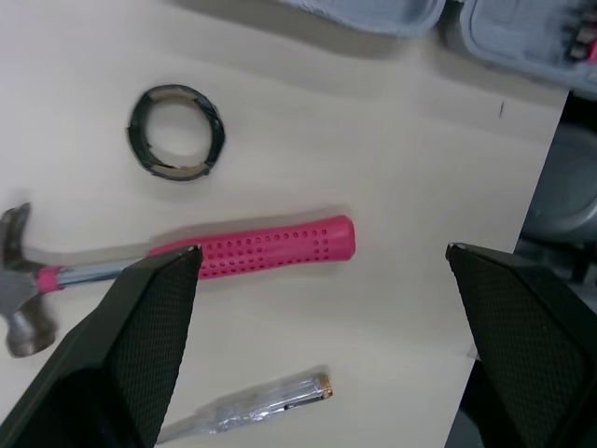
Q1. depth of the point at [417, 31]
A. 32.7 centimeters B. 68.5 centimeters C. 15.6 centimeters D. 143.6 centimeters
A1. C

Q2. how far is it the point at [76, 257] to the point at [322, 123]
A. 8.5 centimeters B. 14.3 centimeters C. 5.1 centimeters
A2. B

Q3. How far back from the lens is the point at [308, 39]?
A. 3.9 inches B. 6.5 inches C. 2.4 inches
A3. B

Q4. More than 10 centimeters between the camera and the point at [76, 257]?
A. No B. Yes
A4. B

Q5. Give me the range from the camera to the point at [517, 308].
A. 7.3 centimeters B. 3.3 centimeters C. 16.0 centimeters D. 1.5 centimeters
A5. A

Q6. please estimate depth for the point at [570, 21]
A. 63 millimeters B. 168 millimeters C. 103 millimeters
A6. B

